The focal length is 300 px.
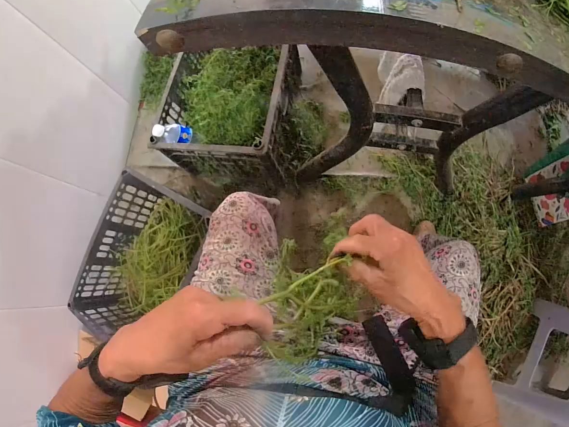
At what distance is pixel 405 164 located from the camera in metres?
0.916

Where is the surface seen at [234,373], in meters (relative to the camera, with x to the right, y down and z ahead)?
(-0.058, 0.192, 0.314)

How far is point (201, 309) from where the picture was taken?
0.189 m

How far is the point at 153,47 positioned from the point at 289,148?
2.385 ft

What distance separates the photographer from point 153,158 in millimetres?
1044

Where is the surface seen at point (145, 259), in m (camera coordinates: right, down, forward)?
(-0.392, 0.130, 0.765)

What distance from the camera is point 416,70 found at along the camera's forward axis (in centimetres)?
49.5

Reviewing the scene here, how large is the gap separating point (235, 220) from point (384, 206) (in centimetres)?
61.1

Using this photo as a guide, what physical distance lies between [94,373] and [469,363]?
0.351 m

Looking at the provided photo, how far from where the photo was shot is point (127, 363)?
0.607ft

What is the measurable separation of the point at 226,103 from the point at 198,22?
1.849 feet

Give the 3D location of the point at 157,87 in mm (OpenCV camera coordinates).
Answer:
(-525, -538, 1082)

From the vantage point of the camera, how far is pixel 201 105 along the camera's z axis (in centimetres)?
80.6

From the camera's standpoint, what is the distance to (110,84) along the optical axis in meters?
0.934

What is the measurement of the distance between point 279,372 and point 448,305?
0.188m

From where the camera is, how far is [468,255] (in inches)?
15.98

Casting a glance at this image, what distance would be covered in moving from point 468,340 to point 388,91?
50.9cm

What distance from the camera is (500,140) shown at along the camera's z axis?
2.919 ft
